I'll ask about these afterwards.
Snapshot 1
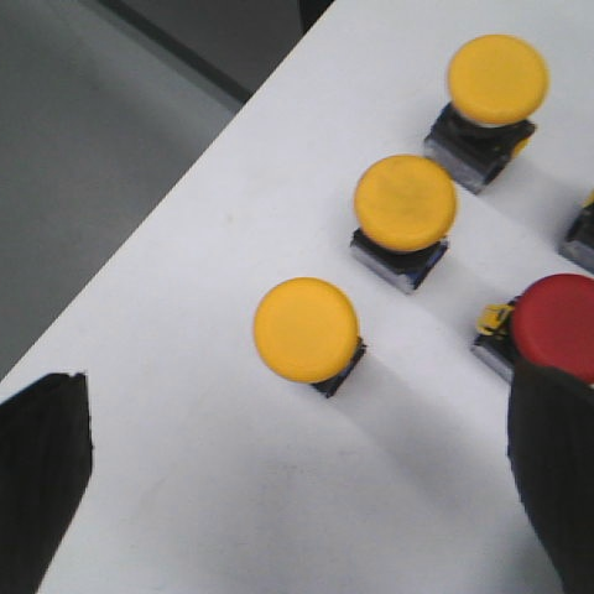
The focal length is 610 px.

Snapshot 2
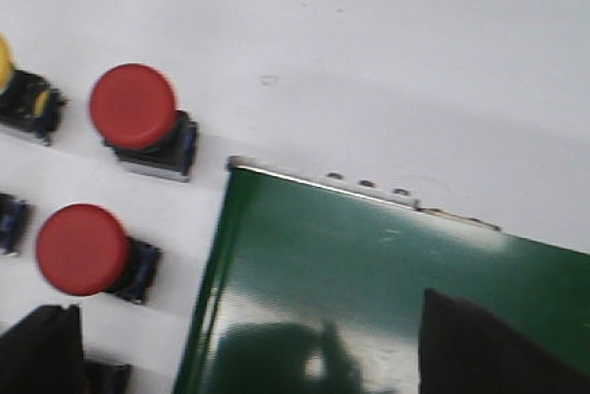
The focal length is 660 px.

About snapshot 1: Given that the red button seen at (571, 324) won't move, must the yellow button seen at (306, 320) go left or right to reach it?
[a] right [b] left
a
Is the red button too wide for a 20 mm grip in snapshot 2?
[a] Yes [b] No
a
